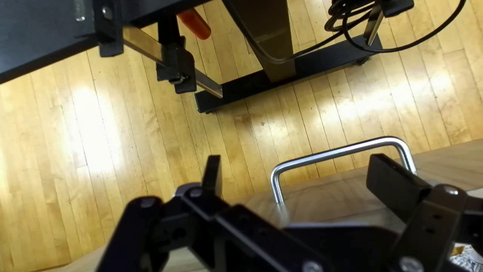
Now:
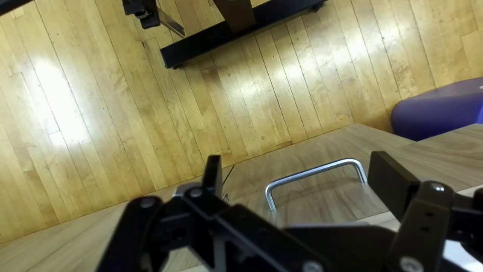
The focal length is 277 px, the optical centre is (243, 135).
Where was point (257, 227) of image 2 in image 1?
on the gripper
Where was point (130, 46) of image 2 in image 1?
[166, 88]
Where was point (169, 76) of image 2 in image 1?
[200, 120]
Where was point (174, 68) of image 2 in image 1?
[206, 113]
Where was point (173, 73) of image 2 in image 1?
[205, 117]
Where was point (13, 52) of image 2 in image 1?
[57, 86]
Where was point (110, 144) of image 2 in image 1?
[133, 184]
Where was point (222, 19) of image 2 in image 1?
[260, 67]
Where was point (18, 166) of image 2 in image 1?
[42, 197]
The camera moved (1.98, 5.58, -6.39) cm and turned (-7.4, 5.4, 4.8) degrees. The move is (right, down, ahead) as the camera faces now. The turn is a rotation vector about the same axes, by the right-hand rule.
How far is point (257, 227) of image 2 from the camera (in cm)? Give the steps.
In image 1: it moves with the camera, so can't triangulate
Depth ≈ 8.9 cm
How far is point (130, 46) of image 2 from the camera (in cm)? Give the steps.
In image 1: (166, 88)
Lens distortion: small
Without the rotation = (166, 88) rotated by (7.4, -5.4, -4.8) degrees = (129, 56)
Parallax in y = 56 - 46 = 10 px
Pixels from centre = 56 - 135 = -79 px
Depth = (focal length * move down - pixels from centre * move ahead) / parallax = (277 * 5.58 - (-79) * (-6.39)) / 10 = (1545.66 - 504.81) / 10 = 1040.85 / 10 = 104.1 cm
